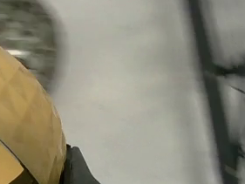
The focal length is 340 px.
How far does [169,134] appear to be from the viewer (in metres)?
0.397

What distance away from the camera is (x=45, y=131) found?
10.7 cm

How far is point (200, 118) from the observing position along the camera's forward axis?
0.406 m

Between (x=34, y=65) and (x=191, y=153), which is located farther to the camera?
(x=191, y=153)

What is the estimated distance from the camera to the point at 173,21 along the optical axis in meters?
0.420

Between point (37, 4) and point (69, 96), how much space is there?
11.8 centimetres

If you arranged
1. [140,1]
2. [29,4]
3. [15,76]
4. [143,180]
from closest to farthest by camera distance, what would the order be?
1. [15,76]
2. [29,4]
3. [143,180]
4. [140,1]

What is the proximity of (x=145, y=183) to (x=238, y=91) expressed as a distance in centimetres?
15.0

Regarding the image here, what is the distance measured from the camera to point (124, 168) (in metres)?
0.382

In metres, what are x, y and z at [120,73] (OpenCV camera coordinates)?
(-0.003, -0.021, 0.399)

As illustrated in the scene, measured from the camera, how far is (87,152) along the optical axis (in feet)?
1.241

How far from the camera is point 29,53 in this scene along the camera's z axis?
323 millimetres

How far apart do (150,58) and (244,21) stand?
12.0 cm

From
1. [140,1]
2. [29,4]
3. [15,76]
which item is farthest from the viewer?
[140,1]

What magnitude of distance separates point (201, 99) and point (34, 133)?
332 millimetres

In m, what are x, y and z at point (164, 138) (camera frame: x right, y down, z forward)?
(0.047, 0.053, 0.396)

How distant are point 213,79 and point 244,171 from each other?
0.388ft

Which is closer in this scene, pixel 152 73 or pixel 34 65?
pixel 34 65

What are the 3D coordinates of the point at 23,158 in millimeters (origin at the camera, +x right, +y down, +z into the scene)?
(-28, 18, 91)

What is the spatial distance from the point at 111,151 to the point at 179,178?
0.083m

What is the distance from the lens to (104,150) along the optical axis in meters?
0.382

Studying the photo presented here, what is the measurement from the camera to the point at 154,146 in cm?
39.2
